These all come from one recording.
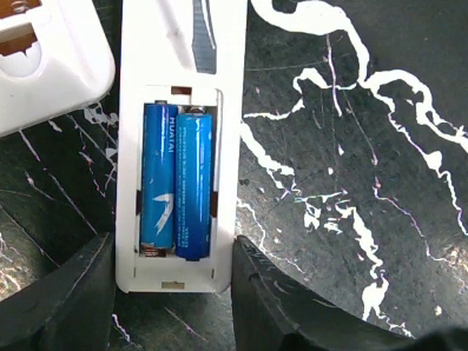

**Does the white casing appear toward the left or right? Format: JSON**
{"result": "left"}

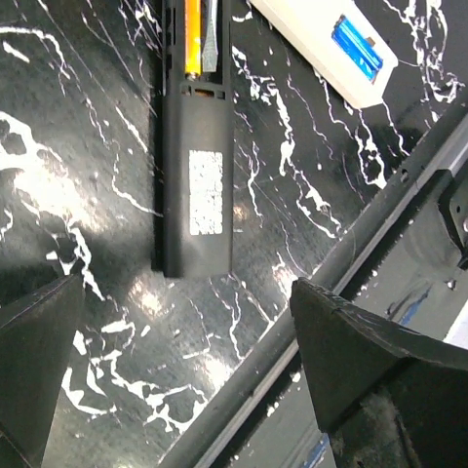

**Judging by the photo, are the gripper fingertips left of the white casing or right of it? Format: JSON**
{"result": "left"}

